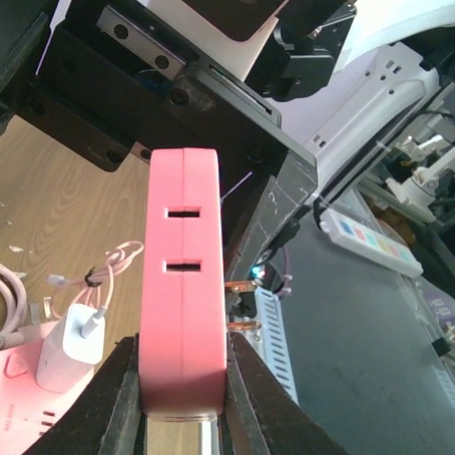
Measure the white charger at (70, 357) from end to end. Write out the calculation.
Actual span ≈ 5.7 cm
Endpoints: (63, 390), (82, 304)
Apparent span = √((82 - 63)² + (390 - 304)²) = 88 px
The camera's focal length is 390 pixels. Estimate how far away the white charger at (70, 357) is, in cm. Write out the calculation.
Distance = focal length · actual span / apparent span = 390 · 5.7 / 88 = 25.3 cm
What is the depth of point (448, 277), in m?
3.434
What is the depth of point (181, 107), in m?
0.159
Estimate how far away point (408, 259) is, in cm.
91.8
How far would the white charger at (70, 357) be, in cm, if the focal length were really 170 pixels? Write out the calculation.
Distance = focal length · actual span / apparent span = 170 · 5.7 / 88 = 11.0 cm
